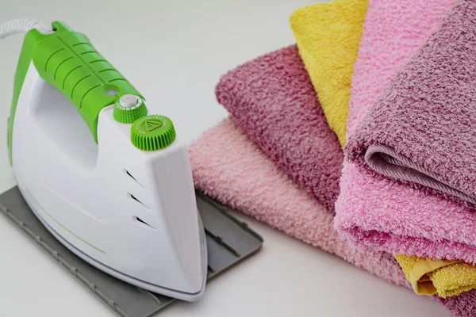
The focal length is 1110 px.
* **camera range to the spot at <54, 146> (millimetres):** 1116
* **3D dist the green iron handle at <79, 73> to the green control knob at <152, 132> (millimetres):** 123
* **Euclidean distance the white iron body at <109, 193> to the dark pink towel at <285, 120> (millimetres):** 212
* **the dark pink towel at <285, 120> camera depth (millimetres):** 1155
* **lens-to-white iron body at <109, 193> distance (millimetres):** 1055
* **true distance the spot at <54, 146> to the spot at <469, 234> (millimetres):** 426
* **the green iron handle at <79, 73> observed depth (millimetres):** 1079
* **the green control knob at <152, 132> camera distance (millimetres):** 1004
